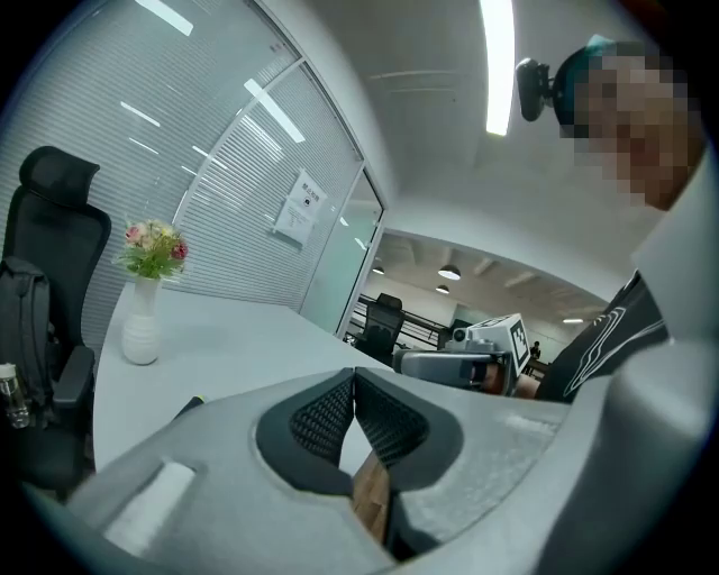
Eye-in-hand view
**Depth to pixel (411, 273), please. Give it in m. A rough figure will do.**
4.52 meters.

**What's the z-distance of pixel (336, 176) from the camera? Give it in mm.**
1351 millimeters.

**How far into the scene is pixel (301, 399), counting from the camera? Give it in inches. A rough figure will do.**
3 inches.

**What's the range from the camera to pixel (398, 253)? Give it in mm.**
4710 millimeters.

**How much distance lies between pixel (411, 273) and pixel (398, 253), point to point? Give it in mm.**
703 millimeters.

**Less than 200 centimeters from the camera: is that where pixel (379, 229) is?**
No.

